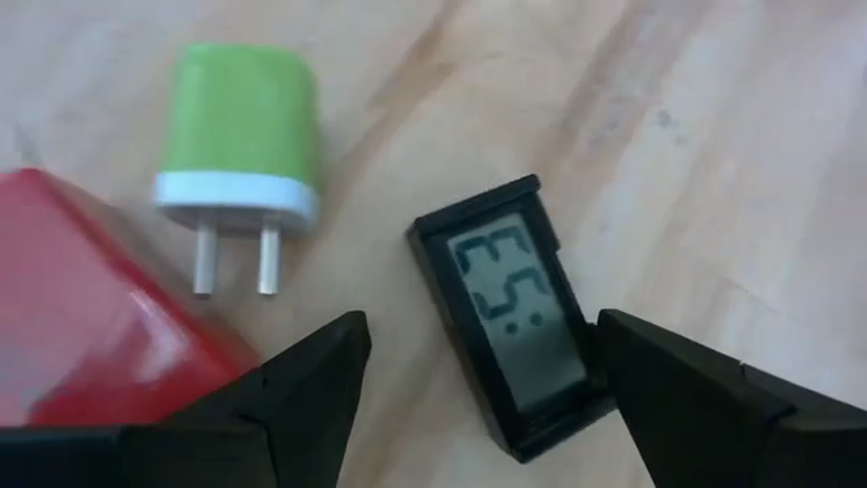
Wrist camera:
Q1. Measuring how far the red block near 94,338 is from the small black LCD clock near 515,326, with the tape's end hooked on the red block near 94,338, which way does the tape run across the photo: left or right?
A1. right

Q2. Which way could the small black LCD clock near 515,326 slide in the image and risk hitting the red block near 94,338, left or right?
A2. left

Q3. If the small black LCD clock near 515,326 were perfectly sharp in this shot, would any blur on the red block near 94,338 come from it being behind the focus or in front of the focus?
A3. in front of the focus

Q4. If the camera may only move in a straight line, which of the small black LCD clock near 515,326 or the red block near 94,338 is the longer trip to bump?
A4. the small black LCD clock

